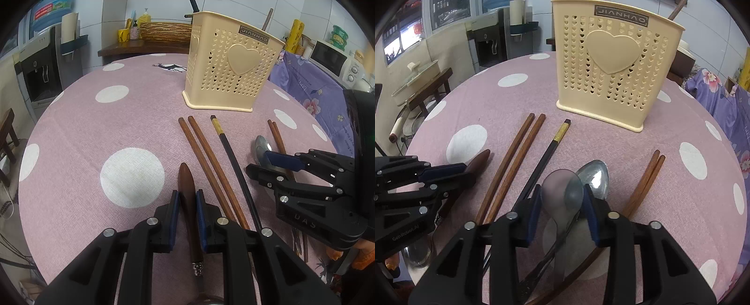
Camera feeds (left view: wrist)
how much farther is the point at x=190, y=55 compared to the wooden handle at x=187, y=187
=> 5.4 centimeters
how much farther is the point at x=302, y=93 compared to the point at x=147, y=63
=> 28.1 centimeters
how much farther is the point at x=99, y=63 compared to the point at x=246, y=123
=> 40.4 centimeters
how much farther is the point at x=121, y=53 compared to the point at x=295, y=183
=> 46.7 centimeters
